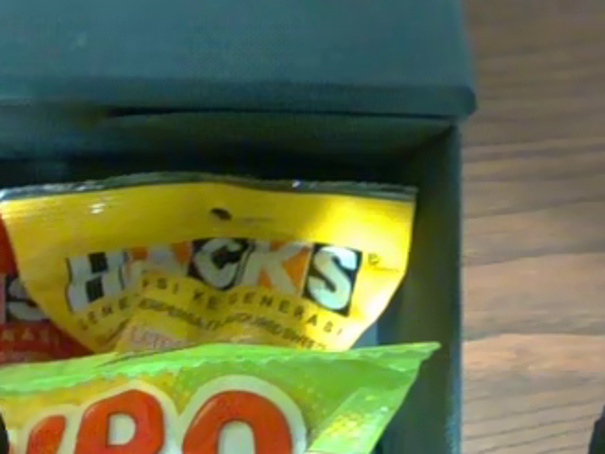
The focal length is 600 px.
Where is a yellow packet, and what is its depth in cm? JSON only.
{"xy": [172, 260], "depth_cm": 16.9}
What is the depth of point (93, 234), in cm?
16.8
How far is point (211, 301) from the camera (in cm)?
16.6
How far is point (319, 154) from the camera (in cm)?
16.9
